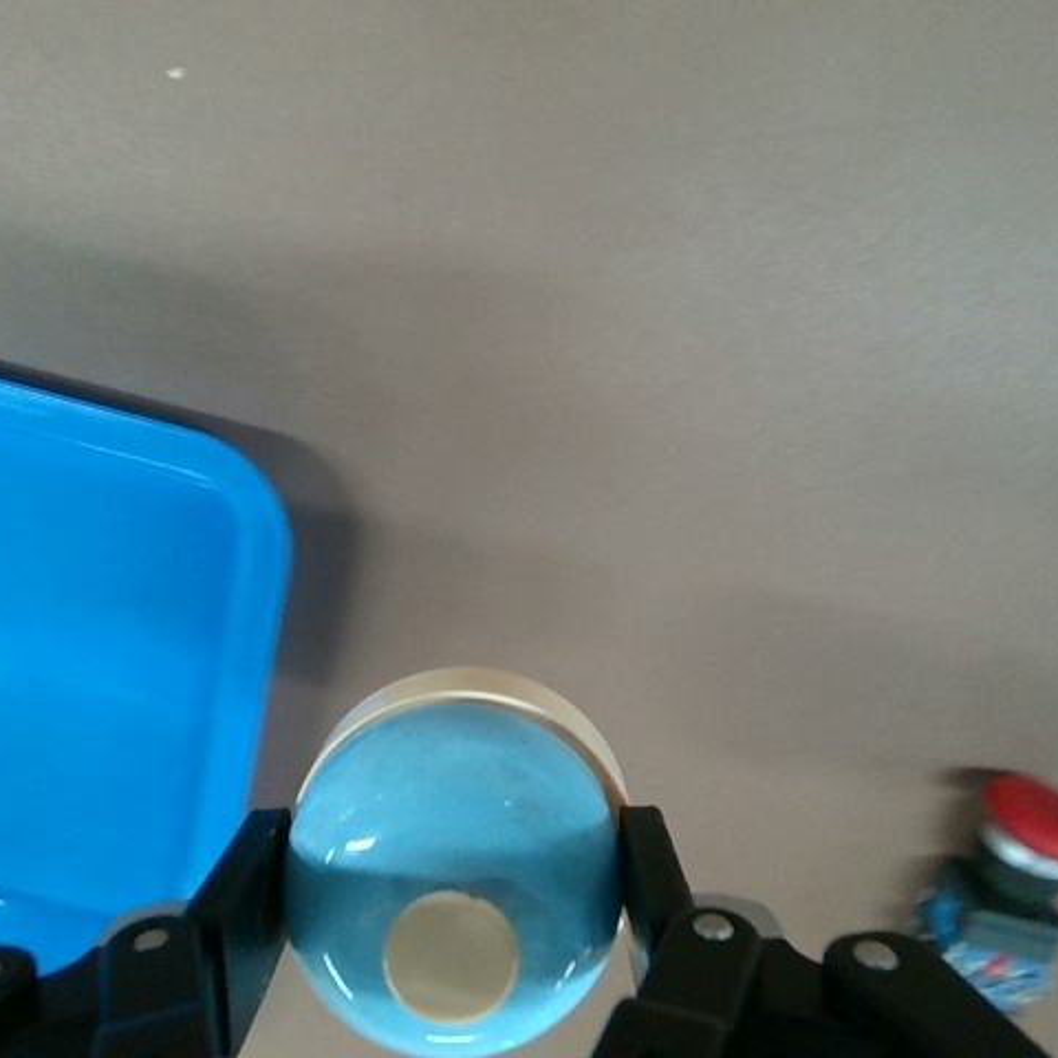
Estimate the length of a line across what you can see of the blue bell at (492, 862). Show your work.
Real size ≈ 5.3 cm
Edges: (287, 862), (620, 862)
Apparent size = 620 − 287 = 333 px
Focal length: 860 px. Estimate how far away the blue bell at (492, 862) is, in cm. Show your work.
Depth = focal length × real size ÷ apparent size = 860 × 5.3 ÷ 333 = 13.7 cm
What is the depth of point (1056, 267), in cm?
25.8
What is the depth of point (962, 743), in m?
0.300
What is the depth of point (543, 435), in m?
0.282
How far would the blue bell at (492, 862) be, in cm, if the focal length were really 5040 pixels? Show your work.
Depth = focal length × real size ÷ apparent size = 5040 × 5.3 ÷ 333 = 80.2 cm
